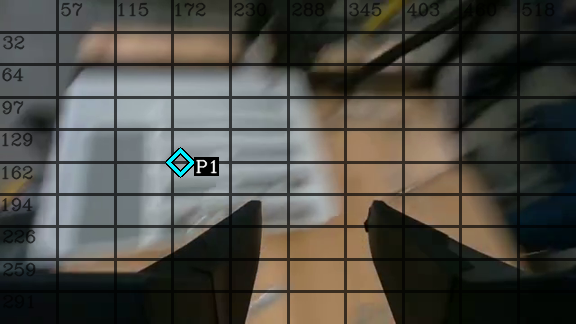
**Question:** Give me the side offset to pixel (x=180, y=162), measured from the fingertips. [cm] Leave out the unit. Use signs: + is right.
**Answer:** -18.6

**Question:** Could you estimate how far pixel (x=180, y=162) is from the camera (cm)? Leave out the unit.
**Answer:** 46.2

